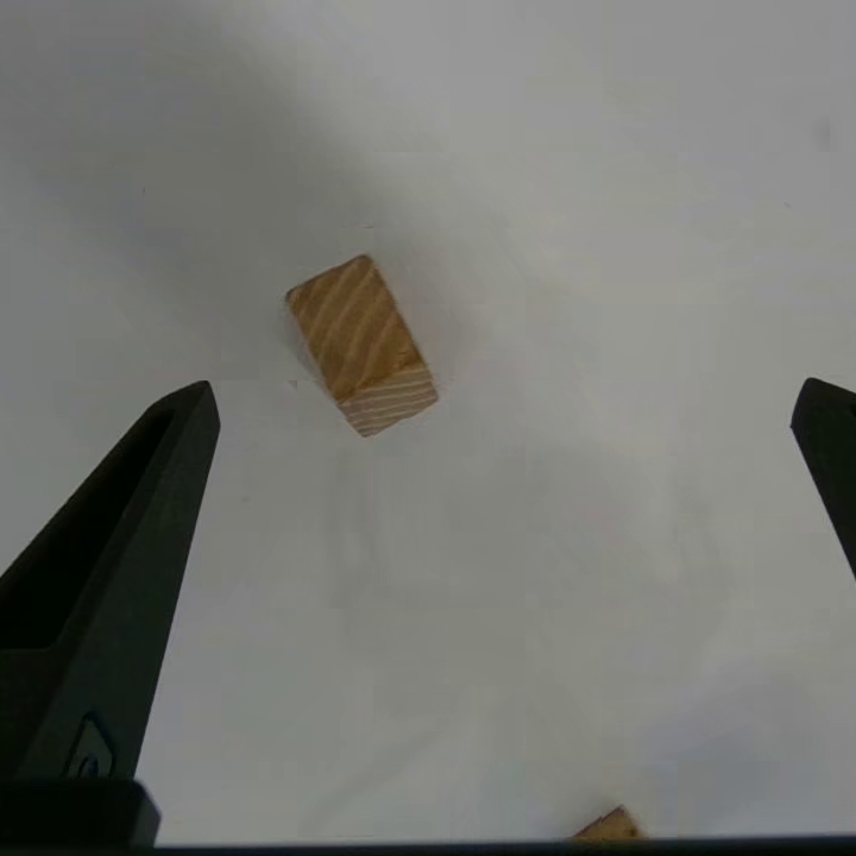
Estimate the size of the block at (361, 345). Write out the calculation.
Real size ~ 4.6 cm
Edge pixels: (325, 273), (398, 420)
Size in pixels = sqrt((398 - 325)**2 + (420 - 273)**2) = 164 px
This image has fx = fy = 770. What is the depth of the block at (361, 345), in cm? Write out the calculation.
Depth = focal length * real size / size in pixels = 770 * 4.6 / 164 = 21.6 cm
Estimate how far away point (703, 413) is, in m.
0.254
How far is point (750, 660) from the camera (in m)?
0.310
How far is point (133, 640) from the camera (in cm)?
8.5
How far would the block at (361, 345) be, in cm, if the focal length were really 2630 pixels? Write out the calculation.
Depth = focal length * real size / size in pixels = 2630 * 4.6 / 164 = 73.8 cm
